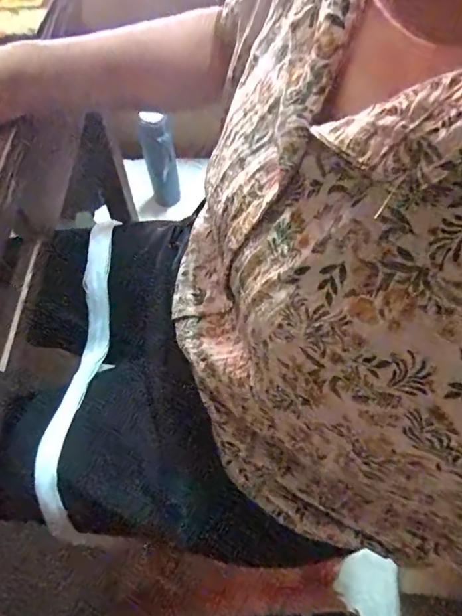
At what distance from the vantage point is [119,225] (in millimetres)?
567

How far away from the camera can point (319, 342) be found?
0.206 meters

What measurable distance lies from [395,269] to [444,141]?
50 mm

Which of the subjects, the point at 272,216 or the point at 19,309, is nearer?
the point at 272,216

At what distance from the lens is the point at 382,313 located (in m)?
0.179

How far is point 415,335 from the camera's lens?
0.567ft

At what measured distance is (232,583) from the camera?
26.10 inches

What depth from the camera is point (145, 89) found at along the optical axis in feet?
2.295

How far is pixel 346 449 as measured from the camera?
231 millimetres

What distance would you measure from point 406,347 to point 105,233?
45.5 cm

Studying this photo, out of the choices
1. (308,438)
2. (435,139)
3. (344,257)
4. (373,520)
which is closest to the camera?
(435,139)

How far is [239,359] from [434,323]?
0.161 m

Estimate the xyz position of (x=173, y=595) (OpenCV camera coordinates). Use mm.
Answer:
(-82, 411, 649)

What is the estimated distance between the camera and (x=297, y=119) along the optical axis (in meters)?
0.211

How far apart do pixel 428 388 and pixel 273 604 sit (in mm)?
609

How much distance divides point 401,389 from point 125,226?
0.450 metres

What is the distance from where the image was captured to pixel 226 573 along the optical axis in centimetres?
66.9

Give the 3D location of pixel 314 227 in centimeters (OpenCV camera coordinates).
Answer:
(3.9, -3.7, 21.0)

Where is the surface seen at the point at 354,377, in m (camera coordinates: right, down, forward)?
(0.055, 0.031, 0.201)

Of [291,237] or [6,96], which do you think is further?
[6,96]

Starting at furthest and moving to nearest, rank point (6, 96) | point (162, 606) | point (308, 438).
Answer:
point (162, 606) > point (6, 96) > point (308, 438)

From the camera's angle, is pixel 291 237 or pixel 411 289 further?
pixel 291 237
